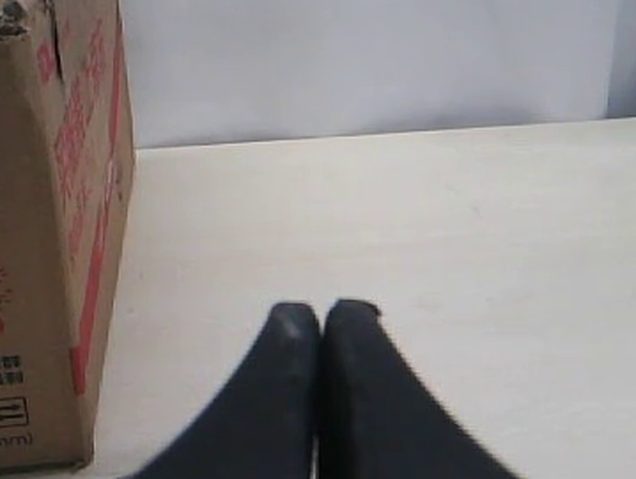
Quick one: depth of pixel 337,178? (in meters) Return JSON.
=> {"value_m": 0.60}
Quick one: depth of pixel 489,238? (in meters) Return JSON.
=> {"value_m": 0.52}
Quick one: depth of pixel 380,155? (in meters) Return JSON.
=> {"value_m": 0.64}
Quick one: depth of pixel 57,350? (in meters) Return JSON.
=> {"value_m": 0.34}
